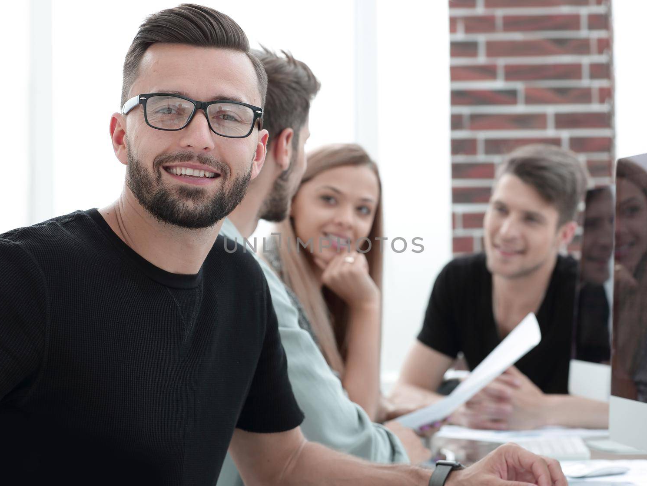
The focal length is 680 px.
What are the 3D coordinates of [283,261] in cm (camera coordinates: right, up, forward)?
(-11, -5, 189)

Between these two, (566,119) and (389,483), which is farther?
(566,119)

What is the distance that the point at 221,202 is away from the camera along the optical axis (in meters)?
0.93

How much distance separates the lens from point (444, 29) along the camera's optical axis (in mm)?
2804

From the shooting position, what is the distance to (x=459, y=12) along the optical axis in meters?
2.76

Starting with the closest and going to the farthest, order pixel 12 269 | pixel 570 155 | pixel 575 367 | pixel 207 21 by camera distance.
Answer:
pixel 12 269 → pixel 207 21 → pixel 575 367 → pixel 570 155

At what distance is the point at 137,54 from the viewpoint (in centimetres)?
95

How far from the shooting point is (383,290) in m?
2.14

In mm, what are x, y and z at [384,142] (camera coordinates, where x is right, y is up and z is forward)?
(257, 422, 2858)

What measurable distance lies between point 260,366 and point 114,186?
185 cm

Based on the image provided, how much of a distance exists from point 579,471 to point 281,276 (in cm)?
94

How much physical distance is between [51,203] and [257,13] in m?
1.14

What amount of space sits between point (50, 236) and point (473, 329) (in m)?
1.67

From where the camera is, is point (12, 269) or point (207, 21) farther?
point (207, 21)

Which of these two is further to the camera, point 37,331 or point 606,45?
point 606,45

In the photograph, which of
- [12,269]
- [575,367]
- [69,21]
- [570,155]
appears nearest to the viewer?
[12,269]

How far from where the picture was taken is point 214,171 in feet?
3.01

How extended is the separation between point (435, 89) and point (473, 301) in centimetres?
98

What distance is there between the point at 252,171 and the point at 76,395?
15.6 inches

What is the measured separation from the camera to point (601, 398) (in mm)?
1791

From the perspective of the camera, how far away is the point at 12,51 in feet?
8.75

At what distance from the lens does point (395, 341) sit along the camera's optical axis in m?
2.85

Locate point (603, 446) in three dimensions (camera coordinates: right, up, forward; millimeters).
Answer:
(610, -443, 1487)
